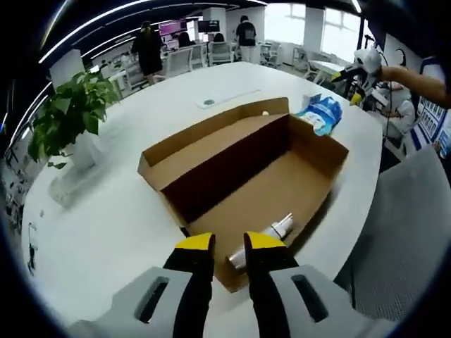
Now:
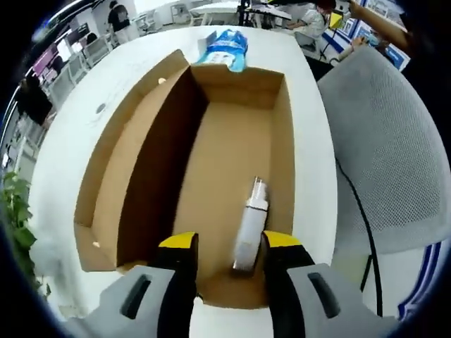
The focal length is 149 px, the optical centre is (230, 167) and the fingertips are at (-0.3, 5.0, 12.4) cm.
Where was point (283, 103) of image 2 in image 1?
[336, 172]
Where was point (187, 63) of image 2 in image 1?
[288, 111]
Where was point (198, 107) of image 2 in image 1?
[280, 147]
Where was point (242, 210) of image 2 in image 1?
[267, 227]
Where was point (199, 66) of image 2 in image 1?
[295, 118]
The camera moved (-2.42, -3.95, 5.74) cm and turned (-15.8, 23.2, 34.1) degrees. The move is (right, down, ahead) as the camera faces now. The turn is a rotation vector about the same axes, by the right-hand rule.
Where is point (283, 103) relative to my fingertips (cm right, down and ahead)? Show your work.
Match in image 1: (336, 172)
Lens distortion: too large to triangulate
Depth: about 18.6 cm
Right of the camera: about 7.4 cm
Down from the camera: about -9.0 cm
Offset = (right, down, depth) - fingertips = (7.4, -9.0, 18.6) - (-0.3, 5.0, 12.4) = (7.7, -14.0, 6.2) cm
Between the fingers? no
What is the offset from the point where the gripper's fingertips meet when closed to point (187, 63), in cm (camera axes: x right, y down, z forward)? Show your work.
Match in image 1: (288, 111)
Lens distortion: too large to triangulate
Depth: about 19.0 cm
Right of the camera: about -6.9 cm
Down from the camera: about -16.7 cm
Offset = (right, down, depth) - fingertips = (-6.9, -16.7, 19.0) - (-0.3, 5.0, 12.4) = (-6.6, -21.7, 6.6) cm
Between the fingers? no
